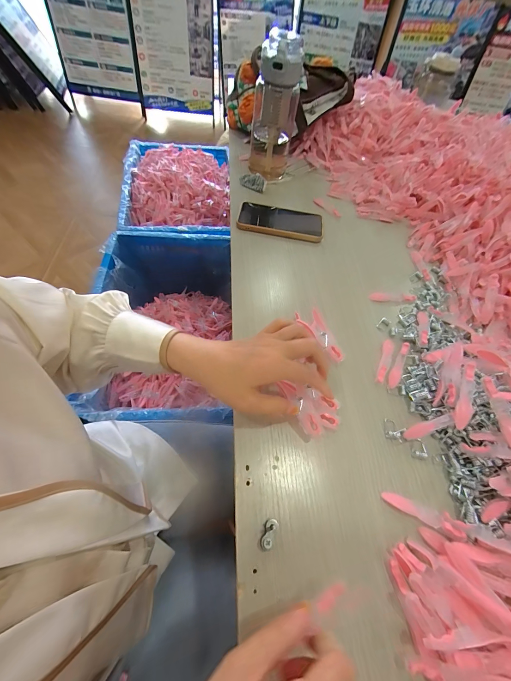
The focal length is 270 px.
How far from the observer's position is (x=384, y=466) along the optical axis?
11.75 inches

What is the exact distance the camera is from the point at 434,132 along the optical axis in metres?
0.624

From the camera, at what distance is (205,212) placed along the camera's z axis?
107.4cm

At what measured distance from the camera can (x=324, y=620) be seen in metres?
0.194

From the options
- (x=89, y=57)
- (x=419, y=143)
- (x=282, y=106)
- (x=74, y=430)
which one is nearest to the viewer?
(x=74, y=430)

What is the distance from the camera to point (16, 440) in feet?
0.635

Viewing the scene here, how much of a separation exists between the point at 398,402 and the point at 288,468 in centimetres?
16.6

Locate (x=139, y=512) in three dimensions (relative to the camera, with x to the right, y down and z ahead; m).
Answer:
(-0.132, 0.196, 0.307)

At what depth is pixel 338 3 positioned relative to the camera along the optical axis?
5.794 feet

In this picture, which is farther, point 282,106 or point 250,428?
point 282,106

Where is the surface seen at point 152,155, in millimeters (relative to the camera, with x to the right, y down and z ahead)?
(-461, -829, 1200)

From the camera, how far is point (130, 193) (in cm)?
107.2

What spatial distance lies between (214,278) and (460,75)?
7.613 ft

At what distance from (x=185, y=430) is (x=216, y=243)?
2.373 feet

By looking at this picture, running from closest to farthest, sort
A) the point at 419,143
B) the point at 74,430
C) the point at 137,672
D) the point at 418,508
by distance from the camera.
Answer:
the point at 74,430 → the point at 418,508 → the point at 137,672 → the point at 419,143

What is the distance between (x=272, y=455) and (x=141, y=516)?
0.542ft

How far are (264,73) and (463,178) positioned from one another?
44.2 cm

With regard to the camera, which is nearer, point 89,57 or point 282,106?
point 282,106

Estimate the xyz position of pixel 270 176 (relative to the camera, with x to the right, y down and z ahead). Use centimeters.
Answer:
(3.3, -36.0, 59.0)

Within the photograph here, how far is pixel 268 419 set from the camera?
309 millimetres

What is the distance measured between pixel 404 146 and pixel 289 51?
0.351 metres

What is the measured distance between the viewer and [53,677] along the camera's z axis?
17.7cm
